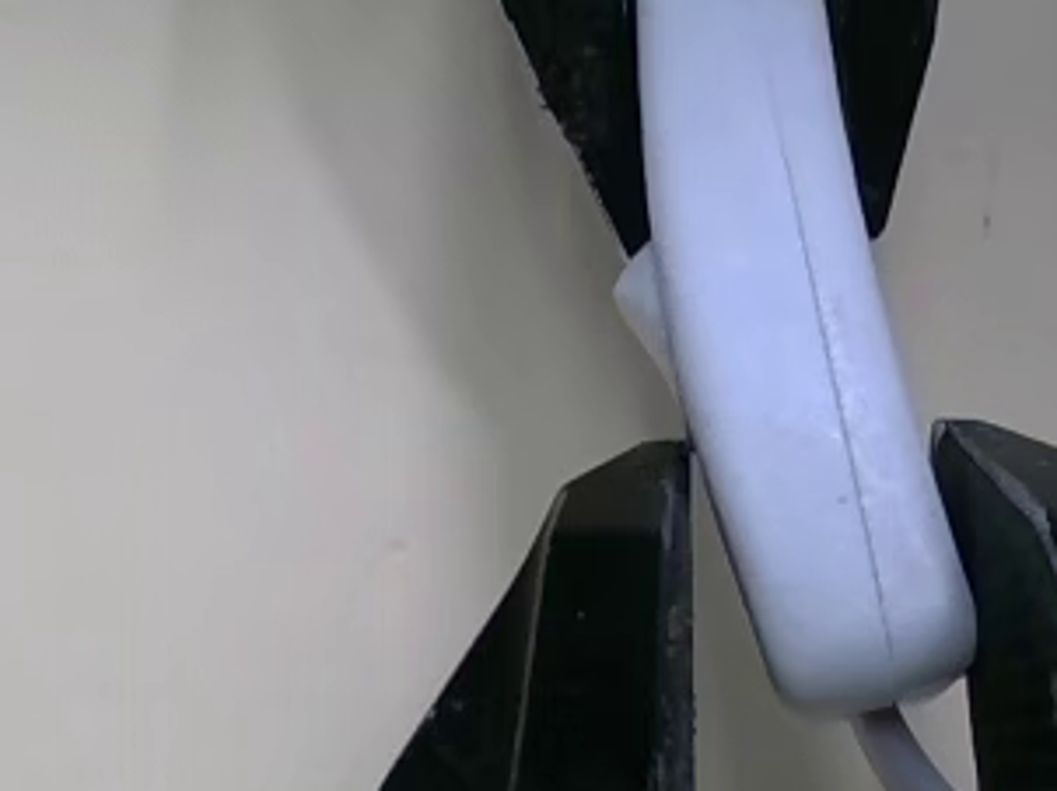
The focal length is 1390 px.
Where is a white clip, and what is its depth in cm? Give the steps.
Location: (754, 292)
Opposite edges: (654, 351), (879, 298)
Span in the image = √((879 - 654)² + (351 - 298)²) = 231 px
Real span ≈ 1.6 cm
Depth = focal length × real span / span in the image = 1390 × 1.6 / 231 = 9.6 cm
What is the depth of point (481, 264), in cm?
16.1
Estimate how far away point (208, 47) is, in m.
0.165
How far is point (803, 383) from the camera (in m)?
0.089
